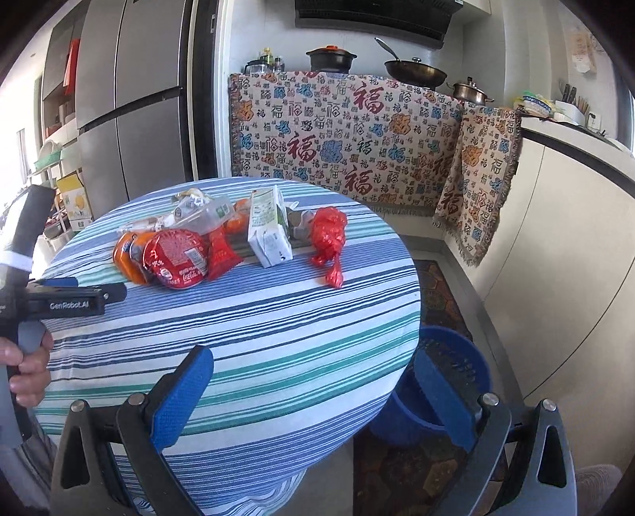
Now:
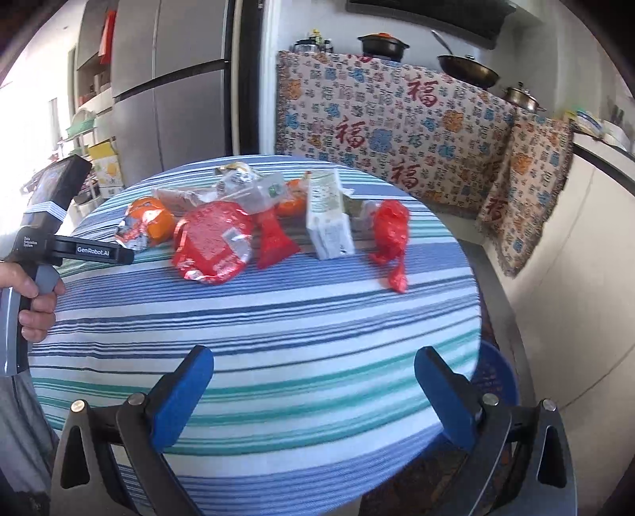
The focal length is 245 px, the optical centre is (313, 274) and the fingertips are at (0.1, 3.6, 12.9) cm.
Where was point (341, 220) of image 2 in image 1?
[277, 230]
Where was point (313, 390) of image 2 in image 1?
[258, 375]
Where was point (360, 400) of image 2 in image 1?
[301, 381]
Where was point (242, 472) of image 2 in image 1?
[204, 448]
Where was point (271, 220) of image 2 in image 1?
[220, 237]
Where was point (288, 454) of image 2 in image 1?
[241, 429]
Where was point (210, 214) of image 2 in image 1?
[168, 237]
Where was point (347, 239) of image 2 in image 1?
[285, 246]
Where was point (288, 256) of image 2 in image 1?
[233, 267]
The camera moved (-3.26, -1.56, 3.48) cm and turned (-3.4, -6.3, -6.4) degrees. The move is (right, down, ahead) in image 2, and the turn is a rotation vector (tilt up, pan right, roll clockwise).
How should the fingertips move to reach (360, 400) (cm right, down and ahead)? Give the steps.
In image 1: (301, 381)
Lens distortion: too large to triangulate
Estimated depth ≈ 15.8 cm
Right of the camera ≈ 3.4 cm
Down from the camera ≈ 9.1 cm
From the fingertips = (right, down, depth) − fingertips = (3.4, 9.1, 15.8) − (0.1, 3.6, 12.9) = (3.3, 5.5, 2.9) cm
If I closed now, would that point be between the fingertips? no
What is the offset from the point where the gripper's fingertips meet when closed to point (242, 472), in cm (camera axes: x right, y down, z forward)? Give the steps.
In image 1: (204, 448)
Lens distortion: too large to triangulate
Estimated depth ≈ 11.2 cm
Right of the camera ≈ -4.5 cm
Down from the camera ≈ 12.5 cm
From the fingertips = (right, down, depth) − fingertips = (-4.5, 12.5, 11.2) − (0.1, 3.6, 12.9) = (-4.6, 8.9, -1.7) cm
If I closed now, would that point be between the fingertips? no
